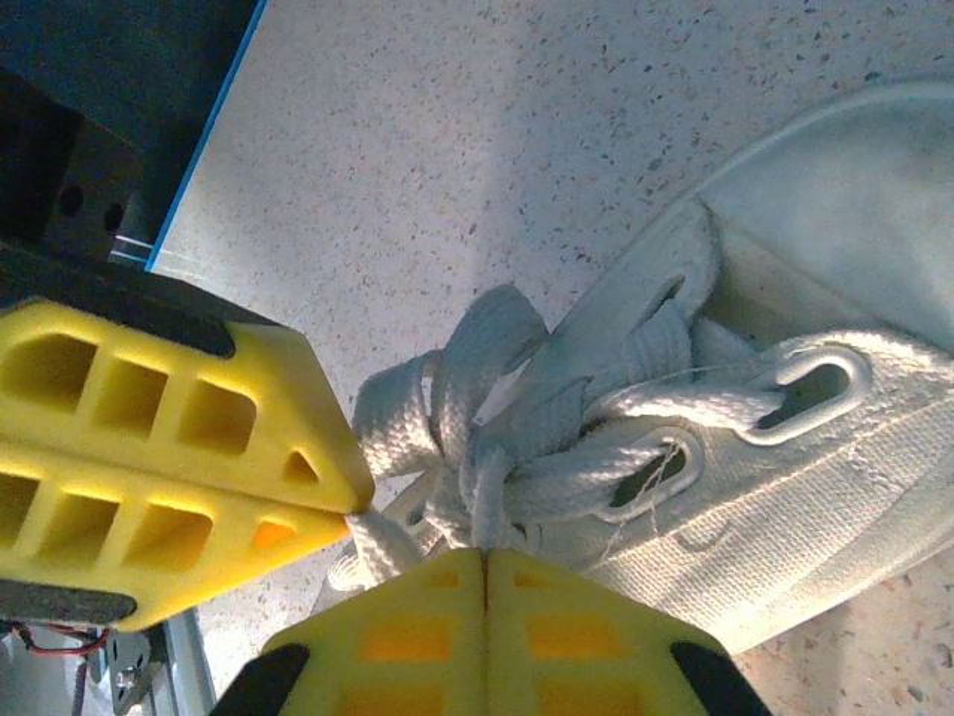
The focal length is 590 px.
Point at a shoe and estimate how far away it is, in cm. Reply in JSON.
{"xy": [720, 443], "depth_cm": 10.8}
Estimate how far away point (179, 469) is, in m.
0.088
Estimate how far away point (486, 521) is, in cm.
10.1
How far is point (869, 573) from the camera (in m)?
0.106
